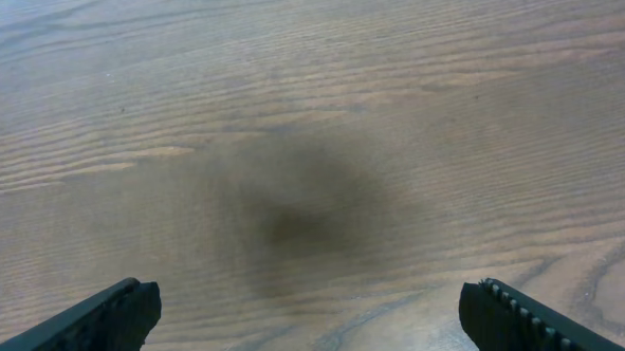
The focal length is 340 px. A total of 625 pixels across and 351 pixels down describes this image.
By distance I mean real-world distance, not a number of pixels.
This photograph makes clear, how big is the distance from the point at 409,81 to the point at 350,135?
0.090 m

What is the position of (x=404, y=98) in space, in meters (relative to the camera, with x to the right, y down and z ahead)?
(0.094, -0.078, 0.351)

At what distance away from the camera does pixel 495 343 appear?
0.261 feet

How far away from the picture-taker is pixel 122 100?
385mm

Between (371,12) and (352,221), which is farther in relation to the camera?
(371,12)

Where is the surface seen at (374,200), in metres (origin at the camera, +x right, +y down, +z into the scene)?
(0.056, 0.022, 0.307)

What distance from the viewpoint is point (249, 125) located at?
35.4cm

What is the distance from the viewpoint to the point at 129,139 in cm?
36.0

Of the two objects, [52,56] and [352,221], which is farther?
[52,56]

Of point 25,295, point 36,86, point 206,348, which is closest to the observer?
point 206,348

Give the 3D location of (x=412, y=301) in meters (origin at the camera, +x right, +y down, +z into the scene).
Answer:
(0.079, 0.099, 0.268)

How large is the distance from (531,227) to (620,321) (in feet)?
0.277

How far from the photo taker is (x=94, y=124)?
374 mm

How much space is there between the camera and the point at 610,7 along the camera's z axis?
1.243 ft

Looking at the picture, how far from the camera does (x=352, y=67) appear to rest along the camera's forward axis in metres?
0.375

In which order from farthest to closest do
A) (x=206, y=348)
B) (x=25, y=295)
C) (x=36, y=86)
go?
(x=36, y=86) > (x=25, y=295) > (x=206, y=348)

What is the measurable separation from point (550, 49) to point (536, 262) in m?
0.235

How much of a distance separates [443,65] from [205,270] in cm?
31.3

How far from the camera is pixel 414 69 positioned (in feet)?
1.202

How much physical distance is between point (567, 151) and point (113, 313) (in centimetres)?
36.6

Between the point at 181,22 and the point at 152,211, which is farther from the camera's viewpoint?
the point at 181,22

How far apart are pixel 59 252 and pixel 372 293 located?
284 mm

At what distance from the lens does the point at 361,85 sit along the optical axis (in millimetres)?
364
